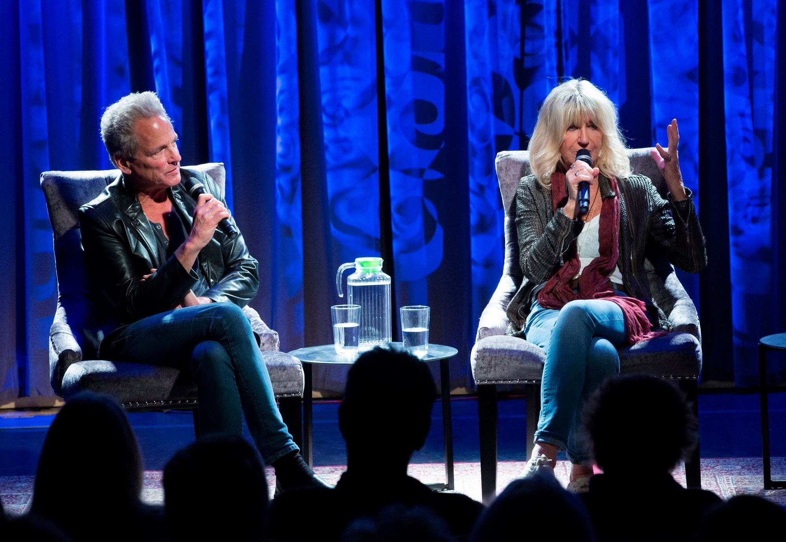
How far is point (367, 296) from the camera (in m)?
8.159
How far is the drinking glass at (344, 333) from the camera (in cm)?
795.8
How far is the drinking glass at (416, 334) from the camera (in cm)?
793.6
